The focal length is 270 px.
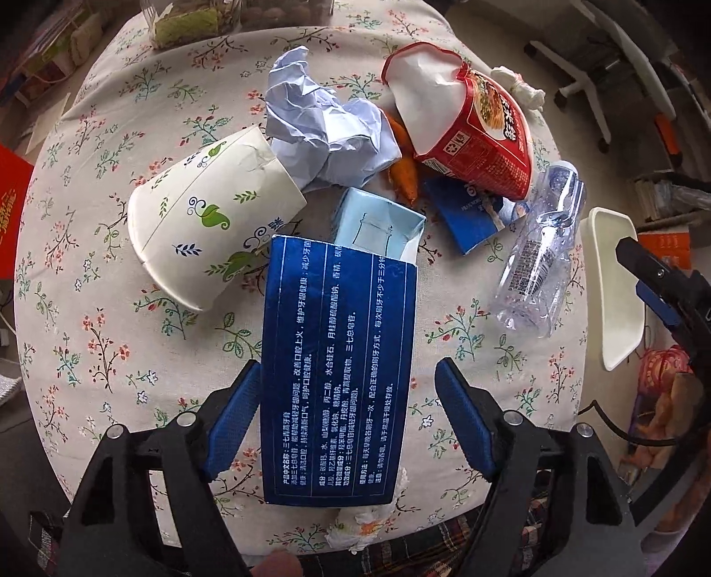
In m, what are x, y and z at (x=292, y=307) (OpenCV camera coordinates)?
(-0.020, 0.005, 0.092)

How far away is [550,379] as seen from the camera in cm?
20.6

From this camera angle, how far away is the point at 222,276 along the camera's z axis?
123mm

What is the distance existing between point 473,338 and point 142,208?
225mm

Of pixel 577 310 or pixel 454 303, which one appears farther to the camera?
pixel 577 310

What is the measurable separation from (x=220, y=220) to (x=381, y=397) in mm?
98

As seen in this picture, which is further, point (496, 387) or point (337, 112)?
point (496, 387)

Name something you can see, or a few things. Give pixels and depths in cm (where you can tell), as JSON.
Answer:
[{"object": "red noodle bowl", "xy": [471, 138], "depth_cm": 12.7}, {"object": "dark blue carton", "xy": [338, 369], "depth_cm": 9.3}, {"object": "floral-cloth table", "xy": [89, 337]}, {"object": "clear plastic bottle", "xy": [538, 262]}, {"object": "paper cup", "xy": [200, 222], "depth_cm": 10.5}]

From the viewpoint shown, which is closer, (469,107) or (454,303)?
(469,107)

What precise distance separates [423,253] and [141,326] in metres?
0.199

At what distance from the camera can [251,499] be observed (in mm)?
150

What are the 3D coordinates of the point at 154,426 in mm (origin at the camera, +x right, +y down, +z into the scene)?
(-136, 93, 139)

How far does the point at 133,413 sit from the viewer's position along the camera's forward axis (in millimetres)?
136

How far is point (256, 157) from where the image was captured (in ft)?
0.334

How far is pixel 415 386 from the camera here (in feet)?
0.580

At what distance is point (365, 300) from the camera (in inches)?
3.80

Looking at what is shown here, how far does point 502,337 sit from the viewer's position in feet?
0.635

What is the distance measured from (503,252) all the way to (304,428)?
196 millimetres
